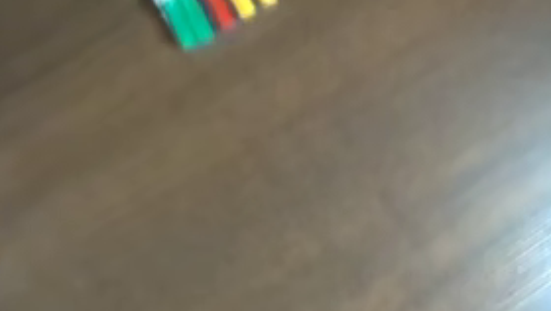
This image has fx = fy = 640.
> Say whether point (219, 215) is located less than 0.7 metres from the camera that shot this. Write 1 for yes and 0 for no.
1
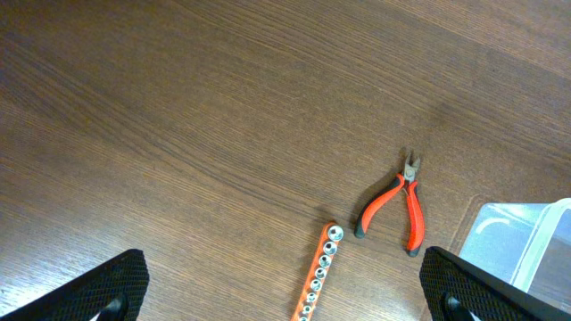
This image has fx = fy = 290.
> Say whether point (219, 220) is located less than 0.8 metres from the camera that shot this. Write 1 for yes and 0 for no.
1
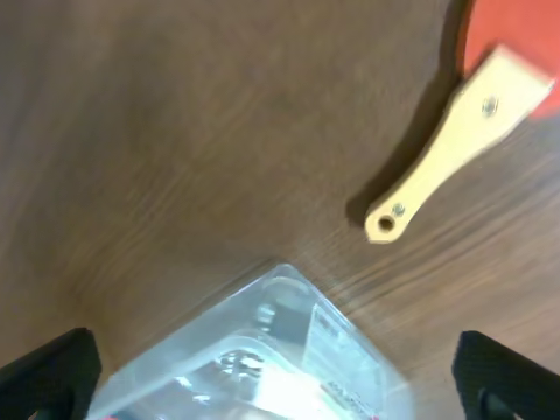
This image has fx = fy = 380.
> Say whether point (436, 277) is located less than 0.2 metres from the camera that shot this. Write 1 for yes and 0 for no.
0
